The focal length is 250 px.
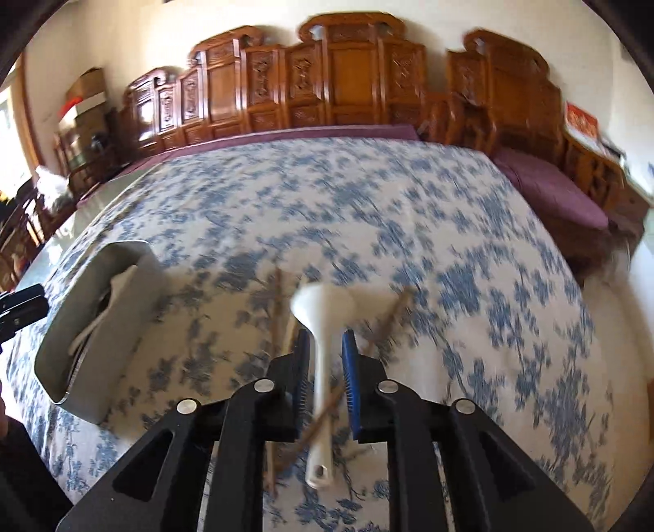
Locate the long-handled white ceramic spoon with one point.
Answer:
[321,368]

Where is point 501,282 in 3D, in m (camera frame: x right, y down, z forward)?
(0.189, 0.007, 0.222)

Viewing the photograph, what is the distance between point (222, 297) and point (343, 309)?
0.12 m

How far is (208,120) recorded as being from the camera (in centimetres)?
113.9

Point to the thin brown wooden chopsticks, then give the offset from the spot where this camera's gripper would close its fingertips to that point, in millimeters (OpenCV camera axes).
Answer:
(384, 323), offset (49, 4, 77)

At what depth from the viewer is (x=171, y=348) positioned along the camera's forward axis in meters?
0.20

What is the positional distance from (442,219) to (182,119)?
1.61 meters

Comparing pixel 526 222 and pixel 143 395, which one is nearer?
pixel 143 395

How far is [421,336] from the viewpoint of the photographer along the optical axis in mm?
194

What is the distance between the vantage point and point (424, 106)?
90.6 cm

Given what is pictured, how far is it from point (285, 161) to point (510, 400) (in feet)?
1.72

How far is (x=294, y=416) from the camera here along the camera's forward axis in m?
0.07

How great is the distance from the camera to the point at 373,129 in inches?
38.31

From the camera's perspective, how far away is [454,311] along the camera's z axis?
0.21 meters

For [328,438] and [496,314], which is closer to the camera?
[328,438]

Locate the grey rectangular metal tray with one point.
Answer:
(88, 368)

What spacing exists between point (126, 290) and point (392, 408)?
0.25m

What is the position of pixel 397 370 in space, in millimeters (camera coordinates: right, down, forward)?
(54, 72, 176)

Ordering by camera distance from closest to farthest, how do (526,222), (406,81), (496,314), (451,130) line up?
(496,314) < (526,222) < (451,130) < (406,81)

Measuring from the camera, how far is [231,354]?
0.20 metres
